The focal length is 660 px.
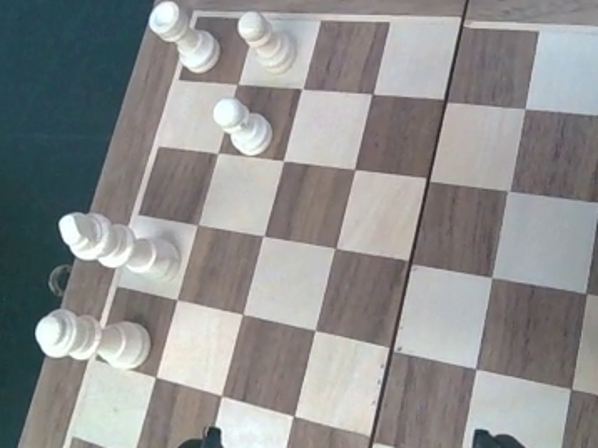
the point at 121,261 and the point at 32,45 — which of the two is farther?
the point at 32,45

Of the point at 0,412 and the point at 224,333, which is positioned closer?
the point at 224,333

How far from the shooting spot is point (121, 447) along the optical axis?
248 mm

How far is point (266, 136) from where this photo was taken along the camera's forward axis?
0.843 ft

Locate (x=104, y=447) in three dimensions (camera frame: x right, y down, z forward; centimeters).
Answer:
(-7.4, 8.5, 25.0)

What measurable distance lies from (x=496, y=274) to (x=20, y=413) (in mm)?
220

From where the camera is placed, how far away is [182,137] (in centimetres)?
27.7

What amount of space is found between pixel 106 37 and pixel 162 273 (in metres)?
0.152

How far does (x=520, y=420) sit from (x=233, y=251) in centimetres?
12.0

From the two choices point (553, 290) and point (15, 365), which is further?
point (15, 365)

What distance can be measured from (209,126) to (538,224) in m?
0.137

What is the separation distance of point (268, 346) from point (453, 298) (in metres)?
0.069

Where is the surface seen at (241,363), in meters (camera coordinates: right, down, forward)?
(-0.021, 0.051, 0.239)

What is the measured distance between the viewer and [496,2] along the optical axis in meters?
0.241

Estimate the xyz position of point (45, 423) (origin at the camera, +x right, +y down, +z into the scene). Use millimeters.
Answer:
(-101, 80, 263)

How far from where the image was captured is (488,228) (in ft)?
0.720

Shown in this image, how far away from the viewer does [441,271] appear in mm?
221

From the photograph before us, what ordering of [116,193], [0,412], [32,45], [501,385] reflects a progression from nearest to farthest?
[501,385] < [116,193] < [0,412] < [32,45]

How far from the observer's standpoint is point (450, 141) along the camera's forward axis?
0.764 feet

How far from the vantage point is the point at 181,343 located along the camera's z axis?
0.822 feet

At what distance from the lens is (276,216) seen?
25.0cm

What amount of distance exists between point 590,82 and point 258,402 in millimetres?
161

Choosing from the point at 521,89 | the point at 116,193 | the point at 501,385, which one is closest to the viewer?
the point at 501,385
